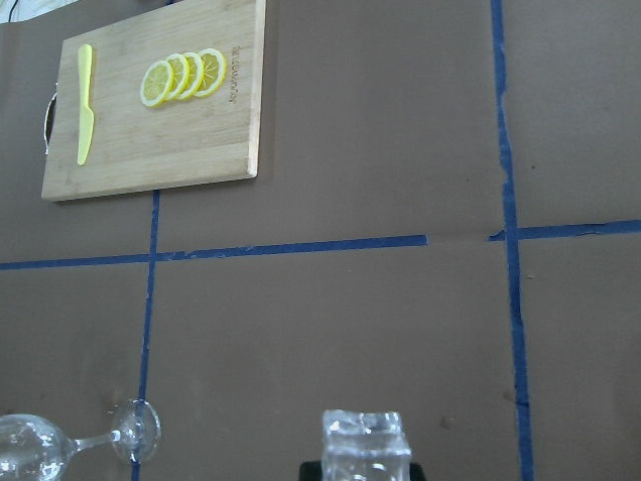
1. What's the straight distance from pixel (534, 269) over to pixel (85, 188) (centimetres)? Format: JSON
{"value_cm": 53.3}
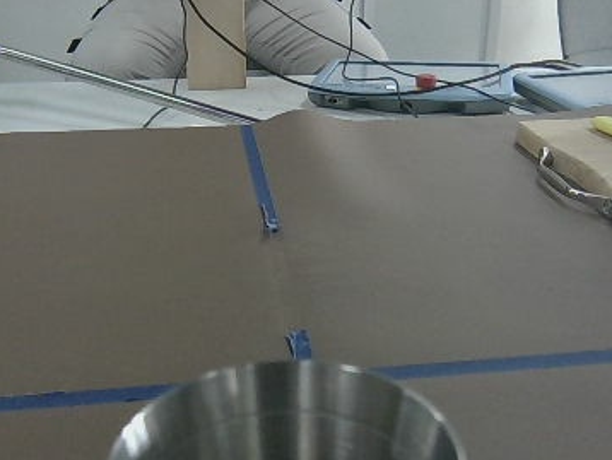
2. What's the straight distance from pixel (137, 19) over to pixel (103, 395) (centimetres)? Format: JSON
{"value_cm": 126.2}
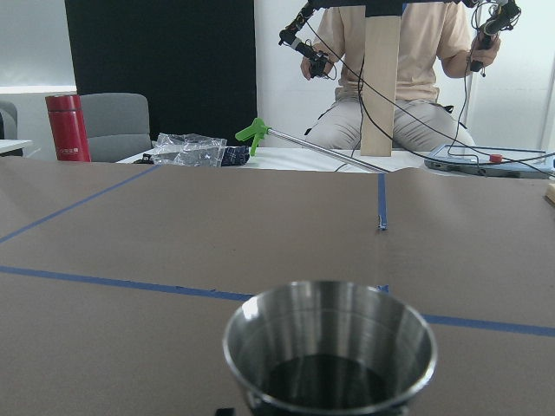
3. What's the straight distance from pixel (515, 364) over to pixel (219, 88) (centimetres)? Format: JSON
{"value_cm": 243.0}
